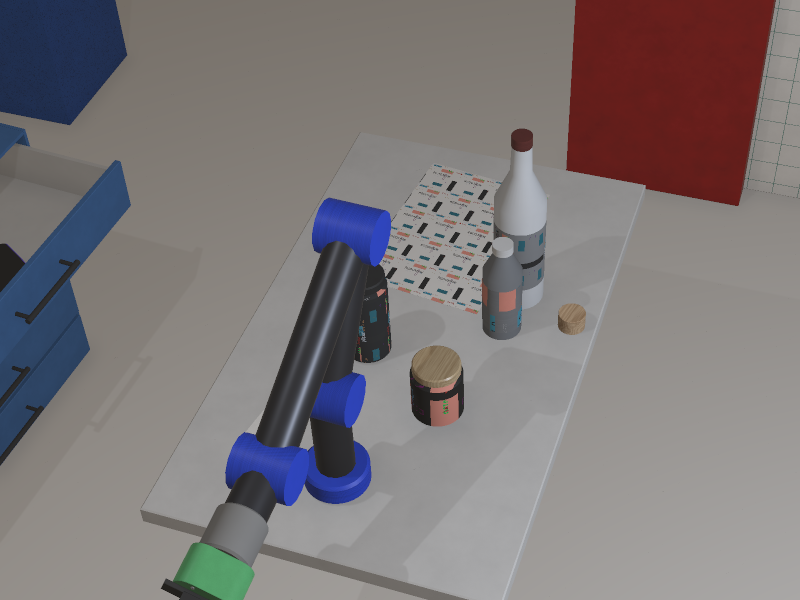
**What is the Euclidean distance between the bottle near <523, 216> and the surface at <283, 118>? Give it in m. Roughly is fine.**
Approximately 1.8 meters.

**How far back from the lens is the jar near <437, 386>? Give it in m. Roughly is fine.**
Looks like 1.9 meters.

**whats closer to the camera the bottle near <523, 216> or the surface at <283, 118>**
I'd say the bottle near <523, 216>.

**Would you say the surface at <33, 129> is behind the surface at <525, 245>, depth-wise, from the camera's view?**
yep

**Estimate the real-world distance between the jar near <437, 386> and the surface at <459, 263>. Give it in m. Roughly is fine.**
roughly 0.3 meters

